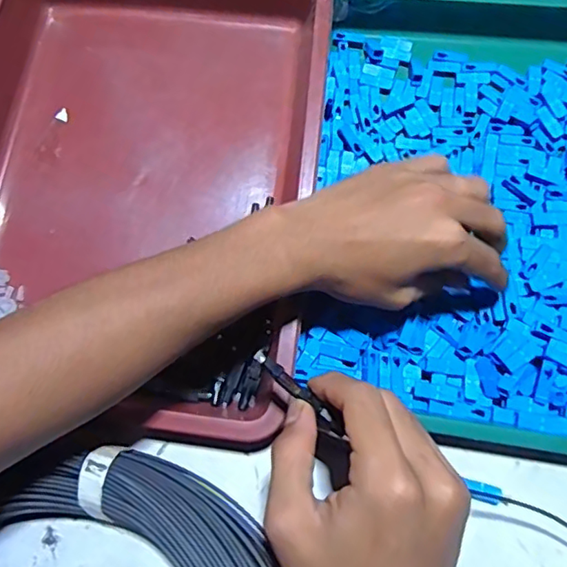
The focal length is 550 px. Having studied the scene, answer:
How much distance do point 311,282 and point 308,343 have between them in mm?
85

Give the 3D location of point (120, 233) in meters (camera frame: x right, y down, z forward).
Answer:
(-0.125, -0.038, 0.404)

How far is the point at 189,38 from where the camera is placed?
439mm

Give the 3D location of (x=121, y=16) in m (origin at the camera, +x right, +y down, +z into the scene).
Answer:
(-0.140, -0.231, 0.441)

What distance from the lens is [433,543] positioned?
0.25m

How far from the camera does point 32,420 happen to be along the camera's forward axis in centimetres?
23.6

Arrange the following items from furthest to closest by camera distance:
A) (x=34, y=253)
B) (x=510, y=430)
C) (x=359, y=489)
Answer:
(x=34, y=253), (x=510, y=430), (x=359, y=489)

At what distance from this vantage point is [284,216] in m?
0.30

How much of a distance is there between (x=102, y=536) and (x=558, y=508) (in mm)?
275

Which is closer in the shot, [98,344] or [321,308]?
[98,344]

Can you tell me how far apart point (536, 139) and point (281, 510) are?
0.32m

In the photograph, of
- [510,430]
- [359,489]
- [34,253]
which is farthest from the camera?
[34,253]

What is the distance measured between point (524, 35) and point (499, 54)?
0.03 metres

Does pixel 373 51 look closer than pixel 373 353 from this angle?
No

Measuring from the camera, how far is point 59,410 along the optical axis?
0.801ft

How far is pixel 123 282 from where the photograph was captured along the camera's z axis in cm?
26.5

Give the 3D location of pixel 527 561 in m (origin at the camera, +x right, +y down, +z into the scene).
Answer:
(0.138, 0.158, 0.349)

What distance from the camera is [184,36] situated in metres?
0.44

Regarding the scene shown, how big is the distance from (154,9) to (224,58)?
8.0cm

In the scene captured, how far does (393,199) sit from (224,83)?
203 millimetres

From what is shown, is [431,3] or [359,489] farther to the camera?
[431,3]

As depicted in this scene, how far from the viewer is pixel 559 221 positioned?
400 mm

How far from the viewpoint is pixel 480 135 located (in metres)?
0.42
